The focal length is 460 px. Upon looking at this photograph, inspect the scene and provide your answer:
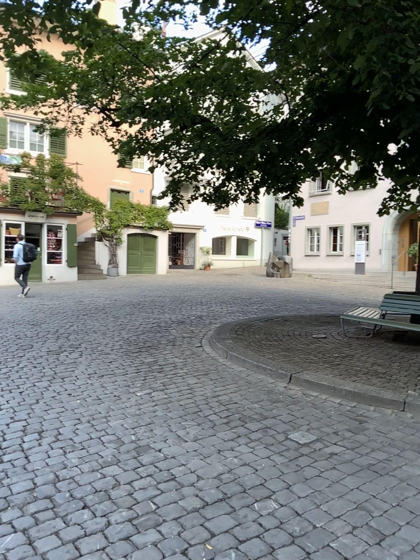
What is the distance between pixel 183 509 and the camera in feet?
8.36

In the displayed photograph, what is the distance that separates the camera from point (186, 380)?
16.1ft

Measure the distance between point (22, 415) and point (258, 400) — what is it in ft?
6.83

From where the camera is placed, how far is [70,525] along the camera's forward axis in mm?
2420

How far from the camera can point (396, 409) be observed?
13.5 feet

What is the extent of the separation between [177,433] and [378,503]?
153cm

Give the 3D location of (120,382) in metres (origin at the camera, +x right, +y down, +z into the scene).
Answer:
(-0.94, 1.08, 4.81)

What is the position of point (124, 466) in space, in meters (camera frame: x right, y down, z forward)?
(-0.56, 1.22, 3.03)

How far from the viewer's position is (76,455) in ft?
10.5

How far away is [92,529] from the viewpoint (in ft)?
7.82

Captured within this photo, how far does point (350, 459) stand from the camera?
3.17 m

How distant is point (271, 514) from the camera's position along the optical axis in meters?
2.52

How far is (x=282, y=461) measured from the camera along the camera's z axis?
312 centimetres

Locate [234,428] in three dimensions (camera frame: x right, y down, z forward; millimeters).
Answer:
(183, 1190, 3676)
